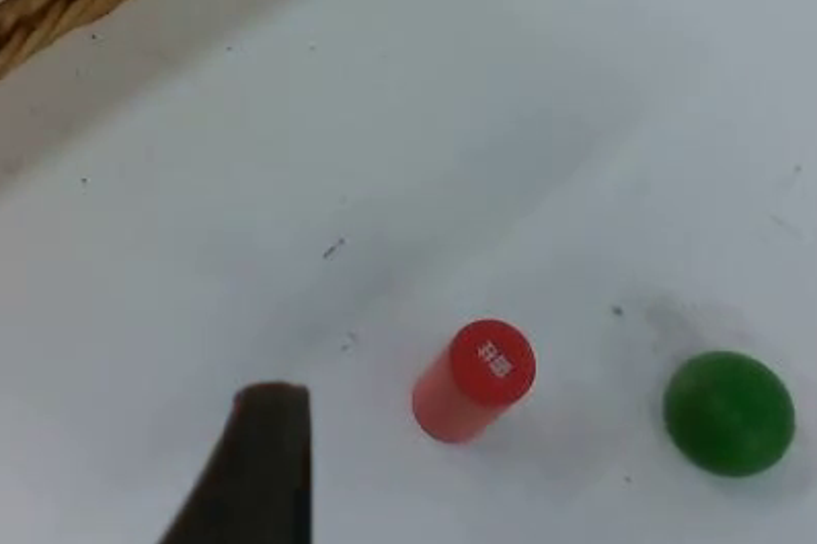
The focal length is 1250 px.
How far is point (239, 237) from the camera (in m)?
0.474
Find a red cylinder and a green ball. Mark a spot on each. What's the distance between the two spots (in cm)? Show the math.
Red cylinder: pixel (483, 372), depth ≈ 40.1 cm
Green ball: pixel (729, 413), depth ≈ 42.9 cm
Offset in the image plane ≈ 9.0 cm
Depth offset = 42.9 - 40.1 = 2.8 cm
Total distance = √(offset in the image plane² + depth offset²) = √(9.0² + 2.8²) = 9.4 cm
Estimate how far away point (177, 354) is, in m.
0.450
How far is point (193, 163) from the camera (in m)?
0.486
